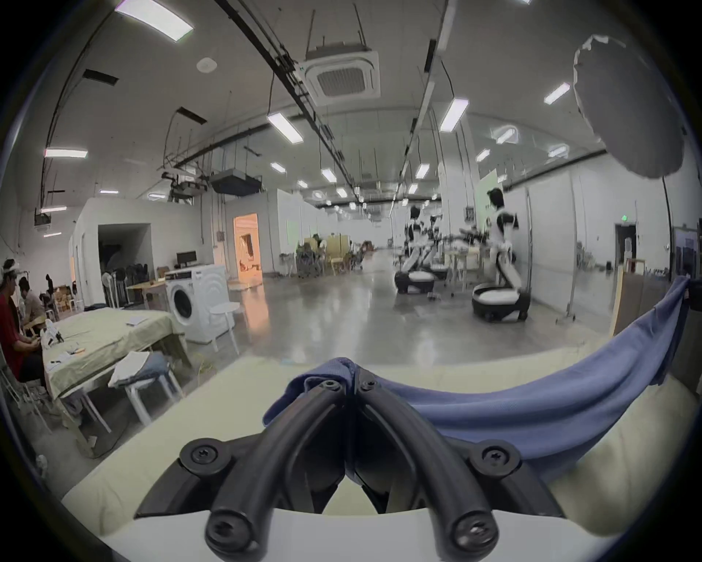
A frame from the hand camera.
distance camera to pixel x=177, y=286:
179 centimeters
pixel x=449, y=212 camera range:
524 centimeters
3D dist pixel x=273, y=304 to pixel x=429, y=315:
265 centimeters
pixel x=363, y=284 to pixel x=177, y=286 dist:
378 centimeters
